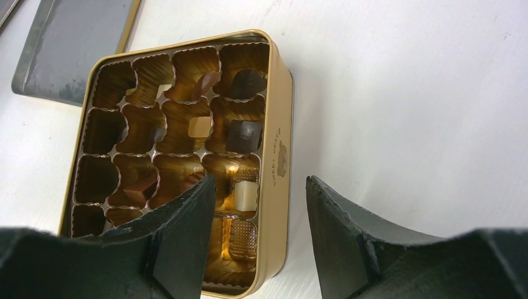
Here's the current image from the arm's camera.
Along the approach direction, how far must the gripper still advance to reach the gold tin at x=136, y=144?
Approx. 69 millimetres
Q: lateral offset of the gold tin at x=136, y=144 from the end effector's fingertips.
107 millimetres left
